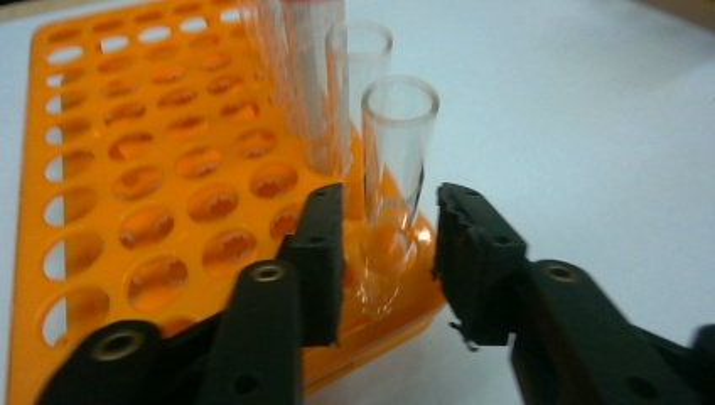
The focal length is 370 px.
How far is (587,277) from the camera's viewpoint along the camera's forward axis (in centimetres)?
6.8

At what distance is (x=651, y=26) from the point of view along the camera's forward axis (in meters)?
0.300

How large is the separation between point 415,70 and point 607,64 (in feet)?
0.463

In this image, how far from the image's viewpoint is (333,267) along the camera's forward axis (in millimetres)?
75

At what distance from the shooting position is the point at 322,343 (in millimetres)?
80

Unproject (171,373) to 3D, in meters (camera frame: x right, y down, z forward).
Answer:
(-0.032, 0.029, 0.061)

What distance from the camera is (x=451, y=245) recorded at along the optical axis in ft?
0.294

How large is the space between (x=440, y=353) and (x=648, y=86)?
24.1 cm

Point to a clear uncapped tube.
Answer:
[397,152]

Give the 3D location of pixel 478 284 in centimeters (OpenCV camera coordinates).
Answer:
(2.5, 1.7, 7.6)

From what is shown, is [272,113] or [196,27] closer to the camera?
[272,113]

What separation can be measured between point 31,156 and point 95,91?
0.140 feet

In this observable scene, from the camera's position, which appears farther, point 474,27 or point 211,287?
point 474,27

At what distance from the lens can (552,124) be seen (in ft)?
0.743

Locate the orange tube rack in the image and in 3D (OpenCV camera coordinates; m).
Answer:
(127, 169), at (-0.088, -0.013, 0.140)

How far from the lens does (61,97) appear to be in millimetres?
170

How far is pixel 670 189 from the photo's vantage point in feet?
0.634

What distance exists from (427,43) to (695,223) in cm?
20.6

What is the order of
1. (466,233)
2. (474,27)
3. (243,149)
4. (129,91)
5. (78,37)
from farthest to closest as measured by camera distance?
(474,27)
(78,37)
(129,91)
(243,149)
(466,233)
